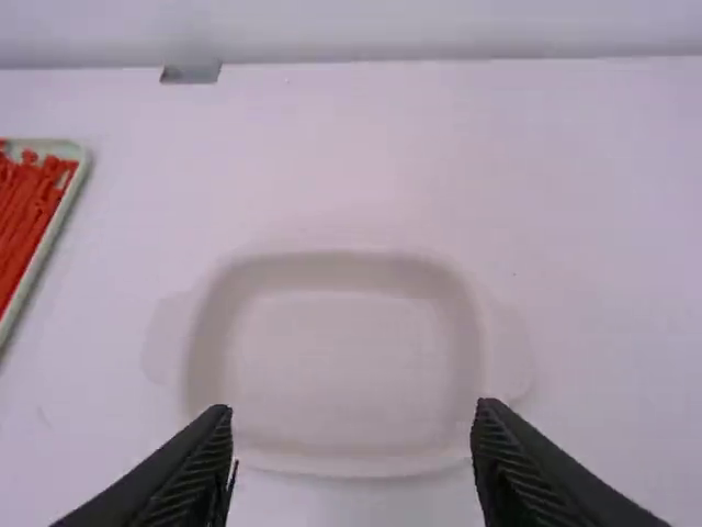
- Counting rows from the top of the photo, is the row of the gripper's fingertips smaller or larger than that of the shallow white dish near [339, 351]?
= larger
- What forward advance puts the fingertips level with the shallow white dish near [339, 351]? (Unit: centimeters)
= 17.6
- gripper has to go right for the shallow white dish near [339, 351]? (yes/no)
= no
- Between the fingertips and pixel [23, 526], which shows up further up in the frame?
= the fingertips
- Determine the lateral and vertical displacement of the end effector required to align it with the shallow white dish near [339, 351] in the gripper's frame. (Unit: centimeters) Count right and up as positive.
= -1.1, -11.1
